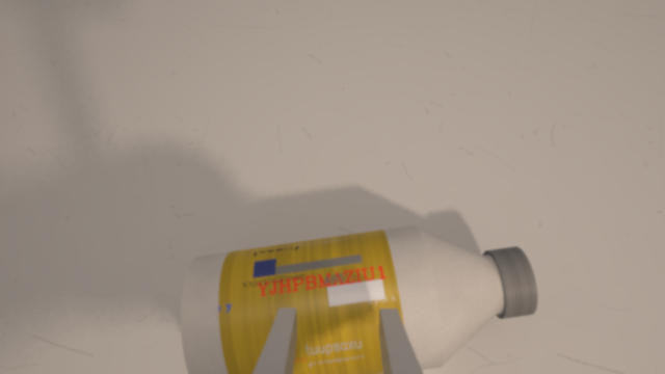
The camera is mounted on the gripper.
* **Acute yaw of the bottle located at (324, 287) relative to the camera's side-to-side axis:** 7 degrees
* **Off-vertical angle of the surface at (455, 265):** 55 degrees
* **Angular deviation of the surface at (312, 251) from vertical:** 49 degrees
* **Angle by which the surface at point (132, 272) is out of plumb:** 90 degrees
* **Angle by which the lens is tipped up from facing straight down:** 23 degrees
